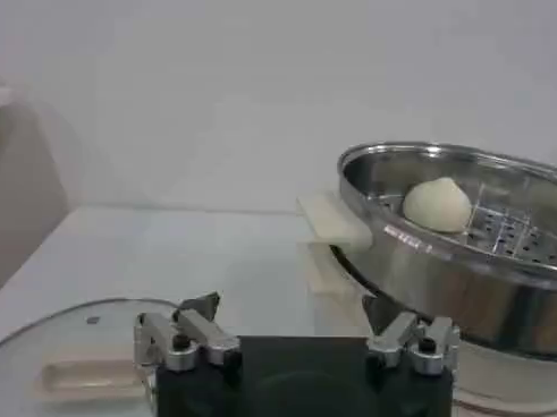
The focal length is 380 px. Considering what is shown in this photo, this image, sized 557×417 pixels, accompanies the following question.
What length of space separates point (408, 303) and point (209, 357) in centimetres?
20.7

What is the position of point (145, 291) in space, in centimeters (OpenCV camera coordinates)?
(-18.6, 11.7, 52.1)

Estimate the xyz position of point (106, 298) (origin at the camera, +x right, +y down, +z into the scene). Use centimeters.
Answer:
(-23.4, 12.2, 50.3)

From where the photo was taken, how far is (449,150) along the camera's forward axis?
0.478m

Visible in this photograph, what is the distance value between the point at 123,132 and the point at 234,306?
1.257 ft

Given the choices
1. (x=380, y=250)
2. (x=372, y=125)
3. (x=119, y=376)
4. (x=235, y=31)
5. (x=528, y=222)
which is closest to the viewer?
(x=380, y=250)

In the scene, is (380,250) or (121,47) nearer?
(380,250)

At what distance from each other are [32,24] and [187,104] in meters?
0.264

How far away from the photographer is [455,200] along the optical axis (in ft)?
1.387

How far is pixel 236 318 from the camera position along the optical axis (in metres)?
0.487

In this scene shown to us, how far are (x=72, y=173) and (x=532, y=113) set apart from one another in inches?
33.99

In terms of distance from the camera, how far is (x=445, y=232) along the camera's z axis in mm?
424

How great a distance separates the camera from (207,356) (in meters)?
0.126

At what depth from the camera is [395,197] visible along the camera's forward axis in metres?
0.474

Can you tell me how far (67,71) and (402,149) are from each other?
550 mm

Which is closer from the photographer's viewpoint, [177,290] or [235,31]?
[177,290]

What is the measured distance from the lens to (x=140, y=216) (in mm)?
700

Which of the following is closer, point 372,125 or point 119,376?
point 119,376

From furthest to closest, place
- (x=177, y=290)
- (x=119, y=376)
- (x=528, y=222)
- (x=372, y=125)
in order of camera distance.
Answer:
(x=372, y=125)
(x=177, y=290)
(x=528, y=222)
(x=119, y=376)

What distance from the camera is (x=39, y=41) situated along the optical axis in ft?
1.951

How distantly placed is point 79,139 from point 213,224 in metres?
0.286

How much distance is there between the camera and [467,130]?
27.24 inches

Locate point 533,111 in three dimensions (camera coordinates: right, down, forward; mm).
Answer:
(466, -177, 682)
